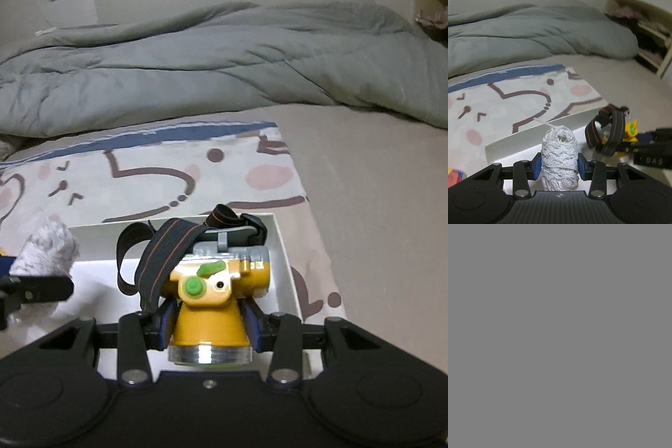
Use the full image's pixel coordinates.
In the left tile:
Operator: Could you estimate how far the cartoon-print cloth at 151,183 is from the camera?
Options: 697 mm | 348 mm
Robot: 348 mm
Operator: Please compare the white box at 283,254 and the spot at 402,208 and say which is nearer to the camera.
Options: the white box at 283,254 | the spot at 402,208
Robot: the white box at 283,254
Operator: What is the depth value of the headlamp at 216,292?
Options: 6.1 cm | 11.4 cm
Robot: 11.4 cm
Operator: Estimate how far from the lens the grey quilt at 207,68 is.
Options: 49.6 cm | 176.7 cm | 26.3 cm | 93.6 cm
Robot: 49.6 cm
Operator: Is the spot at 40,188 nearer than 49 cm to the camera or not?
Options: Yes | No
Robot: Yes
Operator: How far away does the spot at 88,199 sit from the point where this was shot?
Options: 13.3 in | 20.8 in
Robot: 13.3 in
